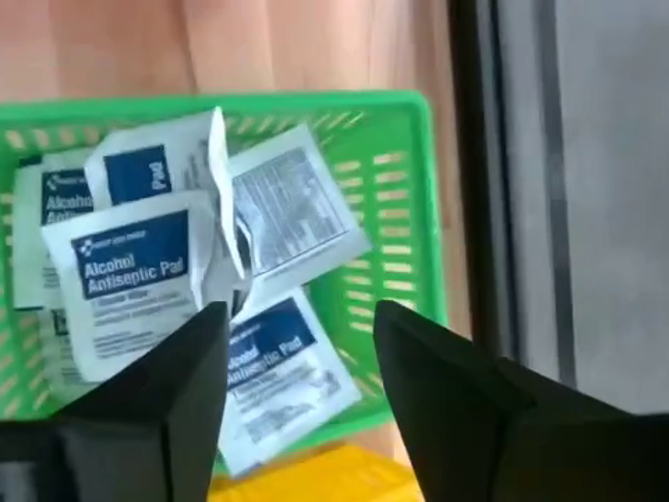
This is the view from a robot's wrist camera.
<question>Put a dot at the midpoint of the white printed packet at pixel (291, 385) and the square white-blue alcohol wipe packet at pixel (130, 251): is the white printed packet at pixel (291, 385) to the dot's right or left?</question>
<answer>right</answer>
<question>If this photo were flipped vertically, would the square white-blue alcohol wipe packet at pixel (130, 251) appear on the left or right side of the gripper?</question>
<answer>left</answer>
